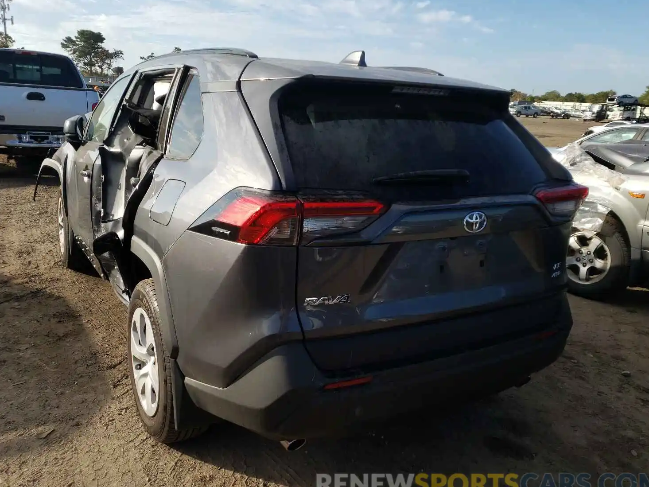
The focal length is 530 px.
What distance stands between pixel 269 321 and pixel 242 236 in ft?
1.06

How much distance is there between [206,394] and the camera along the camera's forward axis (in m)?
2.15

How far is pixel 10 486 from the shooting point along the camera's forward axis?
2360 millimetres

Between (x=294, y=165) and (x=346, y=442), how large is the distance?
1578 millimetres

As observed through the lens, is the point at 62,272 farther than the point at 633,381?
Yes

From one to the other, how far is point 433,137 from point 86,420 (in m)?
2.31

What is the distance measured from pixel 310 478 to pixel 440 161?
158 cm

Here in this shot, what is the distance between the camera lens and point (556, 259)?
2.54 metres

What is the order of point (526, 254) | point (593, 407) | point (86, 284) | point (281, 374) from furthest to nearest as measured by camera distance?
point (86, 284)
point (593, 407)
point (526, 254)
point (281, 374)

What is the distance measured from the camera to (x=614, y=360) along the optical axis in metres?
3.85

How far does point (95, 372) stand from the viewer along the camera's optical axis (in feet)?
10.9

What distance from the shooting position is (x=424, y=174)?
213cm

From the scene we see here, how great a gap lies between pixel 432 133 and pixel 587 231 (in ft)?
11.0

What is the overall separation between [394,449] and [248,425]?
3.35ft

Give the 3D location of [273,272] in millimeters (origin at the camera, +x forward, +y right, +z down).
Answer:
(1887, -181, 102)

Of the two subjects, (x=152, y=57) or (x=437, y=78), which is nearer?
(x=437, y=78)

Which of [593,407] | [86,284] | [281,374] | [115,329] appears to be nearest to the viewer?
[281,374]

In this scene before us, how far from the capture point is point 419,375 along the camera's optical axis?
6.83 feet

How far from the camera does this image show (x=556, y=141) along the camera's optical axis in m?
25.4

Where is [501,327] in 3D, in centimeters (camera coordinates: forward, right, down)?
(234, 78, 37)

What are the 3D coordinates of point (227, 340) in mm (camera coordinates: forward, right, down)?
(2004, -367, 368)

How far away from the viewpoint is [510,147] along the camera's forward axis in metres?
2.52

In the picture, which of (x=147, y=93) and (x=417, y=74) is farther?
(x=147, y=93)
